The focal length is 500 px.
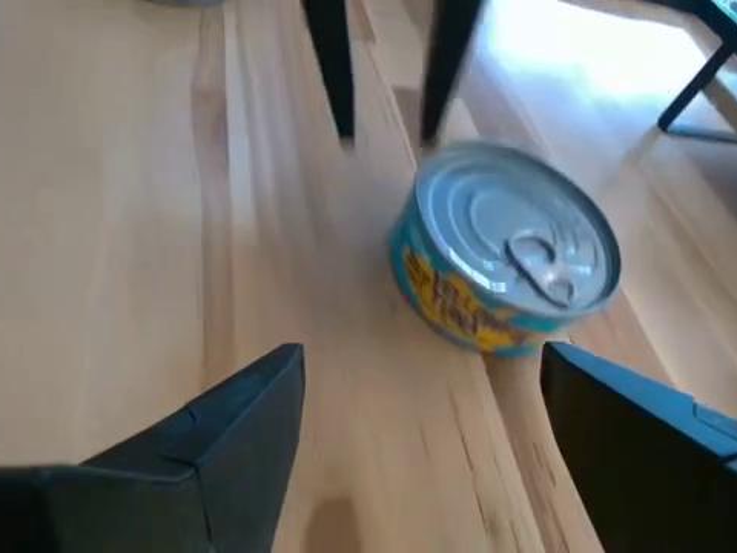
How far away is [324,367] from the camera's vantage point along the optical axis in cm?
16.4

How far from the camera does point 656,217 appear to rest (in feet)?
0.90

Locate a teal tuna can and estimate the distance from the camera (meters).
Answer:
[512, 245], 0.173 meters

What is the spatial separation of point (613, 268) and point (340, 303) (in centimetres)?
10.1

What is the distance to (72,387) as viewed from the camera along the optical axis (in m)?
0.14

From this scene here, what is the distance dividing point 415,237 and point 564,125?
0.18m

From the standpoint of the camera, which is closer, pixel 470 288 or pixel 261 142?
pixel 470 288

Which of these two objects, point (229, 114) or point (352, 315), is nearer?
point (352, 315)

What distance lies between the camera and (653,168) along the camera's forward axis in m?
0.30

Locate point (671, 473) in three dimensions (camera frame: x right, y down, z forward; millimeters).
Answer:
(40, 26, 65)

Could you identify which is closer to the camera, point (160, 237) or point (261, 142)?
point (160, 237)

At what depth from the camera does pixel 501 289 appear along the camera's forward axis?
16.2cm

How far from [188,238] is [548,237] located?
0.13 meters

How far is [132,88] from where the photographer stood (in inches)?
8.47

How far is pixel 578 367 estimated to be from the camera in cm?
8.9

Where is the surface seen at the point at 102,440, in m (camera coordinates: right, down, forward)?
(-0.071, 0.044, 0.134)

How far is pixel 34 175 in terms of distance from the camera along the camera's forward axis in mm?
176

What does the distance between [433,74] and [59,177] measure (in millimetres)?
136
